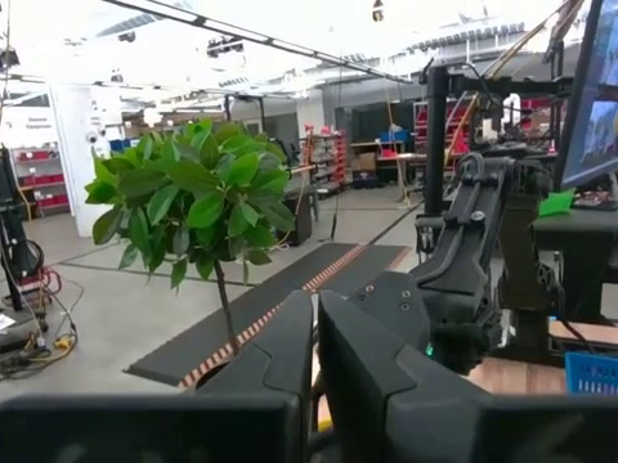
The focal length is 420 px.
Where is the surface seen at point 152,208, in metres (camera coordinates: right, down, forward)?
(-0.148, -0.021, 0.383)

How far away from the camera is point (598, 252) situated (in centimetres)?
107.1

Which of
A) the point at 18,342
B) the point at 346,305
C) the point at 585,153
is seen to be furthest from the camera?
the point at 18,342

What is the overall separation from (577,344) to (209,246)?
28.45 inches

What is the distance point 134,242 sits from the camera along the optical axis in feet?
1.365

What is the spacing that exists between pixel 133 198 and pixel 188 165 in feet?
0.239

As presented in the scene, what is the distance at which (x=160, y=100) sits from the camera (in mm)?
5517

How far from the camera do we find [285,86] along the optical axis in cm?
576.9

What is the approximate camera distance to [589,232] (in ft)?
3.488

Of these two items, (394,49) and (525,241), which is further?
(394,49)

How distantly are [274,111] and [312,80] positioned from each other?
2.157 feet

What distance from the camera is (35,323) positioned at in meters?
3.219

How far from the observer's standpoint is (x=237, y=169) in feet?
1.266

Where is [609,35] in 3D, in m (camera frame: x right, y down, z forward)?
(0.643, -0.422, 0.947)

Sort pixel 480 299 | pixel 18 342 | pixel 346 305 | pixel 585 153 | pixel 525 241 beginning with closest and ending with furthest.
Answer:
1. pixel 346 305
2. pixel 480 299
3. pixel 525 241
4. pixel 585 153
5. pixel 18 342

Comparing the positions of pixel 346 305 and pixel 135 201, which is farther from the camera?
pixel 135 201

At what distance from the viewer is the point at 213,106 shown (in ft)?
18.736

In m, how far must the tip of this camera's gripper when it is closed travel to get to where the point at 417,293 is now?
0.173

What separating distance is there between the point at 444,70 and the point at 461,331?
1.024 meters

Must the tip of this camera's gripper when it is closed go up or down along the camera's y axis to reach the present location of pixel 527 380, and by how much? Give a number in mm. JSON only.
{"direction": "down", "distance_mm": 228}

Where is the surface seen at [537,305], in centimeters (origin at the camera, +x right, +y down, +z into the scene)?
(36.9, 12.0, 70.2)

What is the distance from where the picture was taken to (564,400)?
0.037 m

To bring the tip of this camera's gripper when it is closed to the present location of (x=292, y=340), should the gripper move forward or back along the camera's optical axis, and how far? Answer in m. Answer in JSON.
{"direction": "back", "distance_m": 0.035}

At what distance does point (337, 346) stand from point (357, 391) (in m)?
0.012

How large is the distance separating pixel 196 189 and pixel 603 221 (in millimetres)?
1100

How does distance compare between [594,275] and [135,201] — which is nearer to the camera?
[135,201]

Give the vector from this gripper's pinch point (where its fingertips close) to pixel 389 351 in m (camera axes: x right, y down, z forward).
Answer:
(0.012, 0.000, -0.038)
